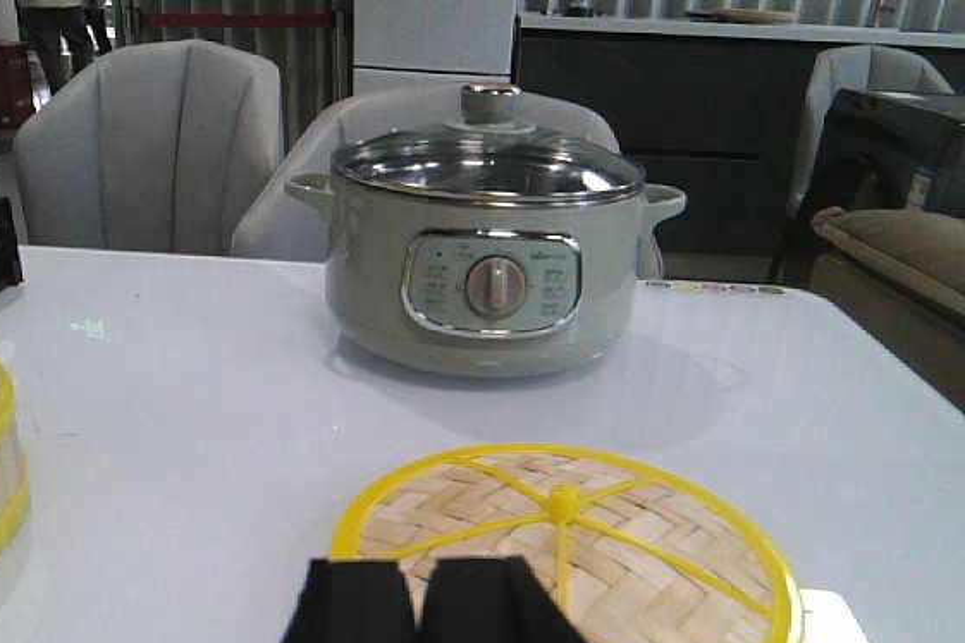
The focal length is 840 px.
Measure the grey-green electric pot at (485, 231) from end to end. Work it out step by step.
Actual size ≈ 25.7 cm
Opposite edges: (335, 152), (621, 331)
Size in the image = sqrt((621 - 335)^2 + (331 - 152)^2) = 337 px
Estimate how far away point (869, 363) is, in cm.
69.6
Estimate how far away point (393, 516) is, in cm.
41.9
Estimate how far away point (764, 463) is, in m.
0.54
